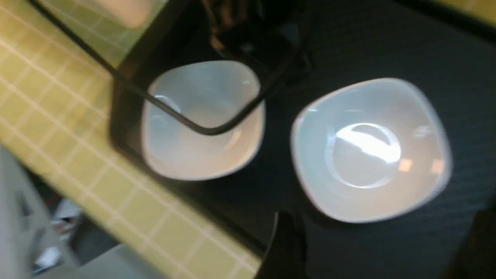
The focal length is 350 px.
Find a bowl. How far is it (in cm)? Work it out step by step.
Pixel: (371, 153)
Edges: (347, 87), (393, 216)
Size in the image = sqrt((393 - 347)^2 + (216 - 87)^2) = 137 px
Physical size: about 12.5 cm
Distance = focal length * physical size / size in the image = 350 * 12.5 / 137 = 31.9 cm
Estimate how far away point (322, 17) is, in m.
0.396
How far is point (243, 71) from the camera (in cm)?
36.9
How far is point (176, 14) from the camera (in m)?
0.409
